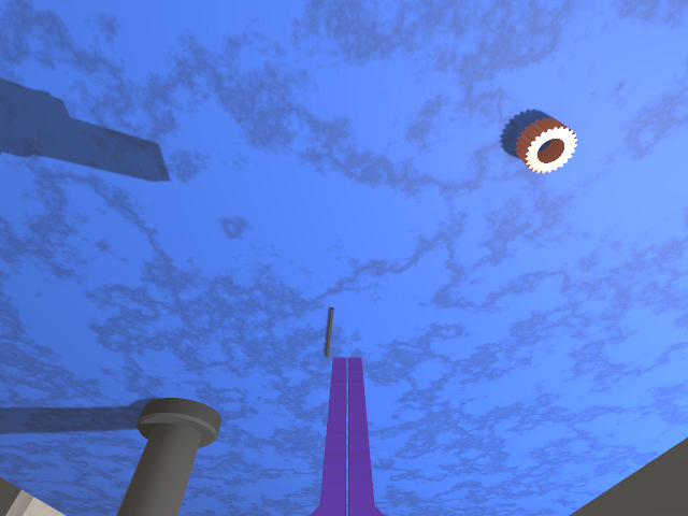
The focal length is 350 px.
Q1. How far is the surface at (485,440) to the gear located at (552,152)? (Unit: mm) Roughly is fine. Answer in JSON.
A1. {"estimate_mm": 403}

Q2. please estimate depth for the gear located at (552,152)
(Unit: mm) Roughly is fine. Answer in JSON.
A2. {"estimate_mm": 197}

Q3. Distance, the surface at (474,141) to the surface at (286,271)? (Unit: mm) Roughly is fine. Answer in JSON.
A3. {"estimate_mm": 156}

